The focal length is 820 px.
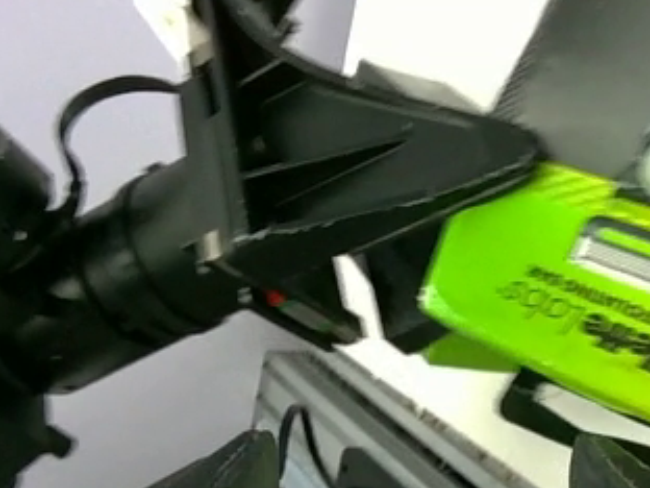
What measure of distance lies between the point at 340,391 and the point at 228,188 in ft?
1.264

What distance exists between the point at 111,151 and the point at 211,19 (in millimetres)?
403

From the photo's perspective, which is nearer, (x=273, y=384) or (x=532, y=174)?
(x=532, y=174)

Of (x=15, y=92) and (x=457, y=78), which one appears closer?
(x=457, y=78)

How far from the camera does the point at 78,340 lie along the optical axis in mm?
300

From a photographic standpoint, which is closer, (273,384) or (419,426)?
(419,426)

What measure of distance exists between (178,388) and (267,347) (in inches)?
3.26

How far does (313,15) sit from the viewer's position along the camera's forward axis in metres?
0.684

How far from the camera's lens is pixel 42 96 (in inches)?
24.57

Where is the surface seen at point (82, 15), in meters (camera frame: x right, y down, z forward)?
(-0.170, -0.160, 0.626)

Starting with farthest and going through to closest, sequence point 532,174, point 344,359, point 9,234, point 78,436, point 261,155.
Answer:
point 78,436 > point 344,359 > point 9,234 > point 261,155 > point 532,174

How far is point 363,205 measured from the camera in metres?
0.225

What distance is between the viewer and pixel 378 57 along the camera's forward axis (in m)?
0.600

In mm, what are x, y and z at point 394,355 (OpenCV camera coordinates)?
(44, 70, 512)

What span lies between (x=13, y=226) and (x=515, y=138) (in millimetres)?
165

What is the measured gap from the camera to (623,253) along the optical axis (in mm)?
191

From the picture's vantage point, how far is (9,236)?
0.917ft

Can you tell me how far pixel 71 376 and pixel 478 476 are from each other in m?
0.214

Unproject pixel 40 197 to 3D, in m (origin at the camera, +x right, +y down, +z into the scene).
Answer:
(-0.093, -0.015, 0.286)

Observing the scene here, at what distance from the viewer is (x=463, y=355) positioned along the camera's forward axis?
0.362m

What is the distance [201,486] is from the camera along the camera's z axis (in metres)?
0.114

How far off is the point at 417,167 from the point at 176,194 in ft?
0.299

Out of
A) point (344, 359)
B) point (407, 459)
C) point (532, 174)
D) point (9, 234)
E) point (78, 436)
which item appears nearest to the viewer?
point (532, 174)
